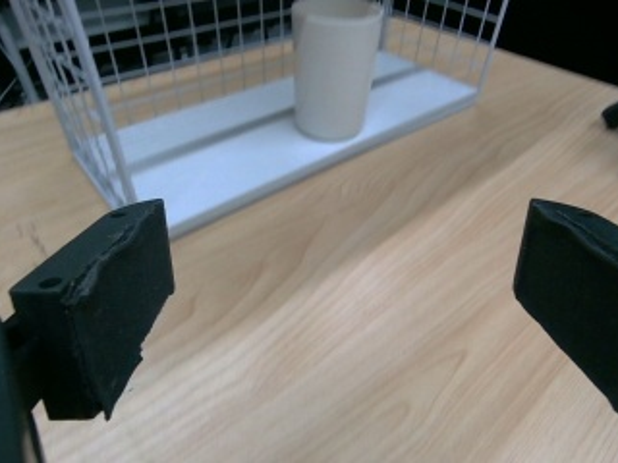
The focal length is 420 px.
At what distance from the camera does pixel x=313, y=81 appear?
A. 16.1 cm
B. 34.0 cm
B
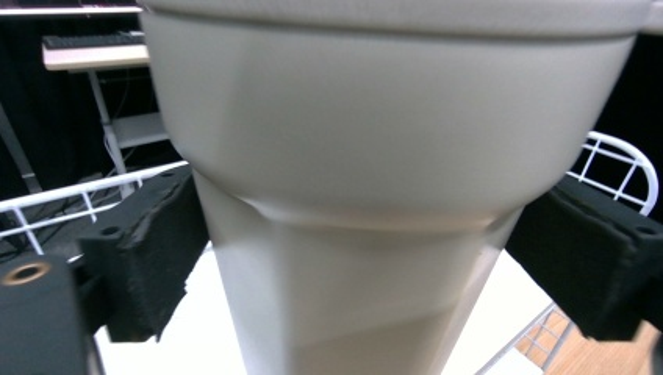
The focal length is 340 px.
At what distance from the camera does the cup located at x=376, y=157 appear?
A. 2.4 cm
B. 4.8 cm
B
